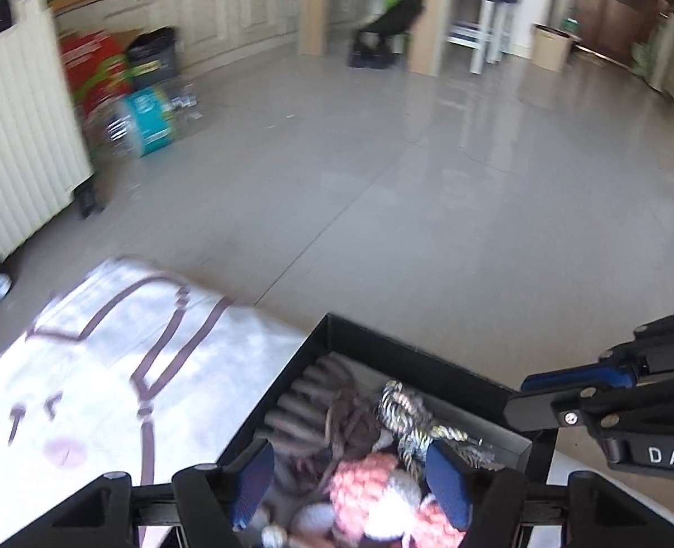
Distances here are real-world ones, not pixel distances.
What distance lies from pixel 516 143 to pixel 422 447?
1109 mm

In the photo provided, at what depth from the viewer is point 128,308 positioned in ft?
1.220

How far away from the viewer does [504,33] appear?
6.341 feet

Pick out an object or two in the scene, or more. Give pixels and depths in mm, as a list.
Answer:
- pink yarn (368, 480): 211 mm
- hair clip (317, 414): 230 mm

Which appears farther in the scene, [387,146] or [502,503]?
[387,146]

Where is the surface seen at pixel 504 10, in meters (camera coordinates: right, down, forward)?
(0.778, -1.336, 1.625)

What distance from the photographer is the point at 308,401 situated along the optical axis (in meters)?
0.239

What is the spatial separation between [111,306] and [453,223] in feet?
2.022

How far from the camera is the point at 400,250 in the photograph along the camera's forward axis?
2.330 ft

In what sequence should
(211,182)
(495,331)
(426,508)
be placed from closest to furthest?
(426,508)
(495,331)
(211,182)

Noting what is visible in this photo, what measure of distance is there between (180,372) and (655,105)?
317.8cm

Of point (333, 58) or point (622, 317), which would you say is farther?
point (333, 58)

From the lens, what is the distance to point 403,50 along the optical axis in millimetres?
1682

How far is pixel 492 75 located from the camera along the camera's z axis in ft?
5.457

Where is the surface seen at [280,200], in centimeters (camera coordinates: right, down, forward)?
(-11.0, -14.7, 81.2)

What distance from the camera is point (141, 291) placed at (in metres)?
0.389

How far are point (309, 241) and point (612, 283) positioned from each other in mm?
593

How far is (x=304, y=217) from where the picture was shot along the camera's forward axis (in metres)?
0.769
